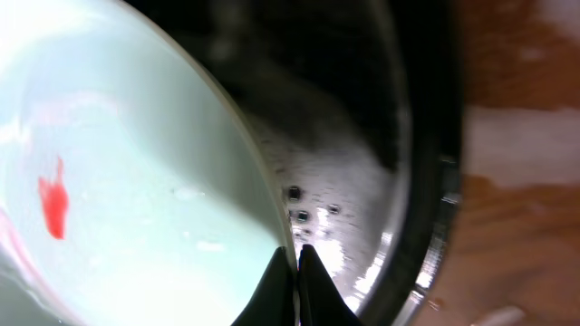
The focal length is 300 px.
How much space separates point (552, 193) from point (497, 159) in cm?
3.0

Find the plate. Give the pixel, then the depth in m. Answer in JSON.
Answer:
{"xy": [136, 199], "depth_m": 0.116}

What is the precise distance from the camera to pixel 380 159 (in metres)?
0.131

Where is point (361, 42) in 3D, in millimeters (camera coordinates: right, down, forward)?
(29, -48, 117)

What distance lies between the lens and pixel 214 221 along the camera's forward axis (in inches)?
4.41

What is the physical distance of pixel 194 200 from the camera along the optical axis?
11.2cm

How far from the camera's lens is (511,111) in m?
0.120

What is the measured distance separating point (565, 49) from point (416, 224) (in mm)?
90

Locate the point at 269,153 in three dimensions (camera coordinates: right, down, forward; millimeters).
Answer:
(-8, -4, 133)

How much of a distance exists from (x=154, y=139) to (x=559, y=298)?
202 millimetres

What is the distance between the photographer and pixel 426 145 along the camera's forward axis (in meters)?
0.127

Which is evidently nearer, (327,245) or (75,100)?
(75,100)

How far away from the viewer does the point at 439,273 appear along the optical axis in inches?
5.76

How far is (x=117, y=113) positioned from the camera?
0.111 metres

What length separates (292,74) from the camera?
0.405ft
